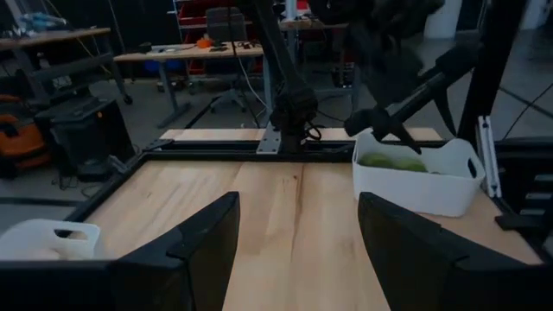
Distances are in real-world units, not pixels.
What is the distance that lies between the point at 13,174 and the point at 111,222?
2.639 metres

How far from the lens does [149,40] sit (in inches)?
154.16

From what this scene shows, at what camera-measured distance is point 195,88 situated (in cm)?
405.8

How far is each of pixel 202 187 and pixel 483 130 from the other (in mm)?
558

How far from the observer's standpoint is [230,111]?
3.173 m

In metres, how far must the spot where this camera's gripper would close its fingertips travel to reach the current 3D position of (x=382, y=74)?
0.319

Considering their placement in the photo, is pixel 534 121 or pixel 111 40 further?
pixel 111 40

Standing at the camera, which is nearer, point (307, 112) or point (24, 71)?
point (307, 112)

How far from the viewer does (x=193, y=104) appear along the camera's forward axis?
3.503 metres

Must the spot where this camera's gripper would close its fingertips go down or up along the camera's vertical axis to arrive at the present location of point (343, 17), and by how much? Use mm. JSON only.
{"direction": "up", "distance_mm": 218}

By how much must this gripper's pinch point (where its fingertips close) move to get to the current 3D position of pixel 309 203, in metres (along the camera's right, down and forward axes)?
(0.047, 0.063, 0.399)

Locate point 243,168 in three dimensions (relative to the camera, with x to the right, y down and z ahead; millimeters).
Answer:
(-79, 24, 630)

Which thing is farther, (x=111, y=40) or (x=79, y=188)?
(x=111, y=40)

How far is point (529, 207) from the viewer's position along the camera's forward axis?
595mm

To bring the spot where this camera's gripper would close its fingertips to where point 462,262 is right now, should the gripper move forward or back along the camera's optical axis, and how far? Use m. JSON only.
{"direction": "back", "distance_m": 0.051}

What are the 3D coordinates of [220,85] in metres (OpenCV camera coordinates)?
(-0.840, -1.064, 4.078)

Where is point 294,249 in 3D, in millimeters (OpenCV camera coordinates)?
(24, 137, 420)

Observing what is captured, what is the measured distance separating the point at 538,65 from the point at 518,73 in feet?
1.985

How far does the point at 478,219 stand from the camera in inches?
17.47

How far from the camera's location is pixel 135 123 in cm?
307.0

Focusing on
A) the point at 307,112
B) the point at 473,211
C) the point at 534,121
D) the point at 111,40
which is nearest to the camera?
the point at 473,211

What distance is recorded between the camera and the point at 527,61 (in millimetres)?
3995

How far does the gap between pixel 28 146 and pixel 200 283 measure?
9.513ft

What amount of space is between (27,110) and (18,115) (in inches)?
2.75

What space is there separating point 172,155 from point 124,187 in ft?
0.433

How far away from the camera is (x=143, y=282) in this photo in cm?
4.2

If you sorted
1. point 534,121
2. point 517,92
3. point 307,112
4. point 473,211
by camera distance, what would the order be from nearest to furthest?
point 473,211
point 307,112
point 534,121
point 517,92
